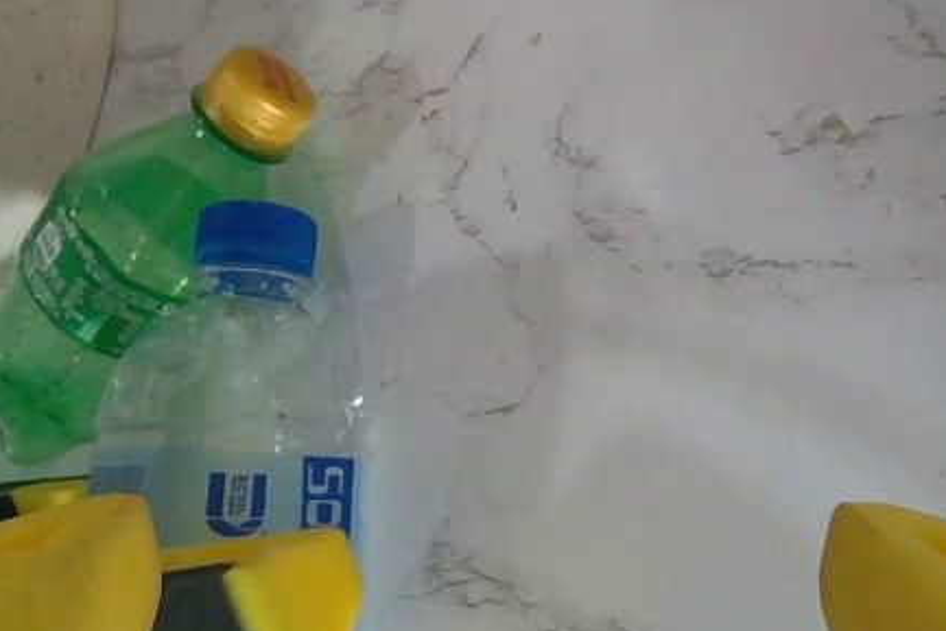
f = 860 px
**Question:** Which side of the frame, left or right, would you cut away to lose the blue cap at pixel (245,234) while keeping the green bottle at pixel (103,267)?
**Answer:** right

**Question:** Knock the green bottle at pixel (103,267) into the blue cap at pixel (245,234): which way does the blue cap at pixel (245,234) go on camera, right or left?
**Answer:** right

